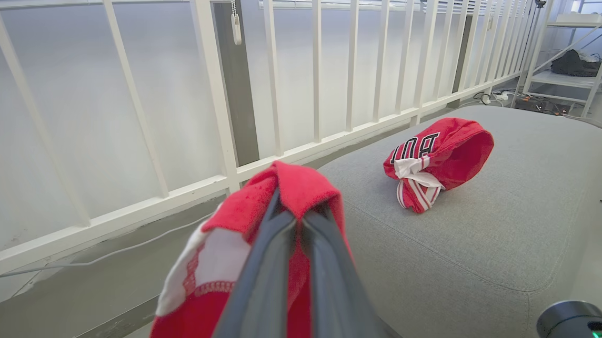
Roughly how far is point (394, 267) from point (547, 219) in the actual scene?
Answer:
28.6 centimetres
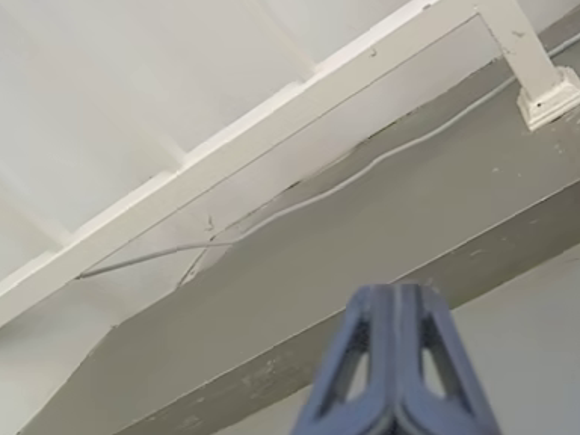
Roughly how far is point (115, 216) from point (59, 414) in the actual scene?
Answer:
35.2 centimetres
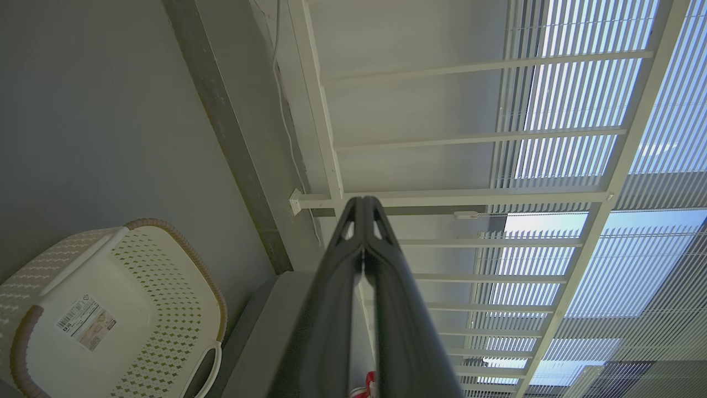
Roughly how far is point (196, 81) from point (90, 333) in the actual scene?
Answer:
52.4 centimetres
